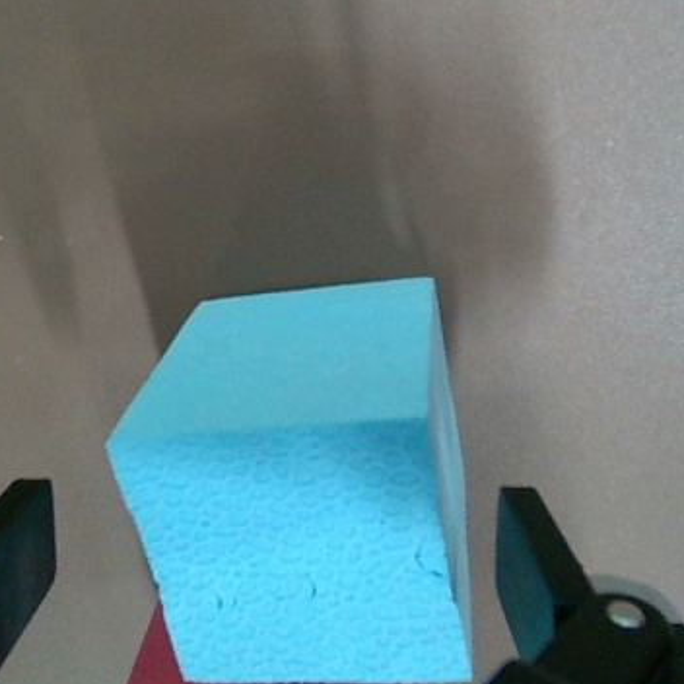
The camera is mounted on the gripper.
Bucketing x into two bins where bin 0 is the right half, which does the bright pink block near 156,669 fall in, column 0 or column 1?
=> column 1
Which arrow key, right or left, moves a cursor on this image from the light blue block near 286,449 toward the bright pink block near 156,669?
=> left
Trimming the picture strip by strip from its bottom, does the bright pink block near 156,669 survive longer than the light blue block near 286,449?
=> no
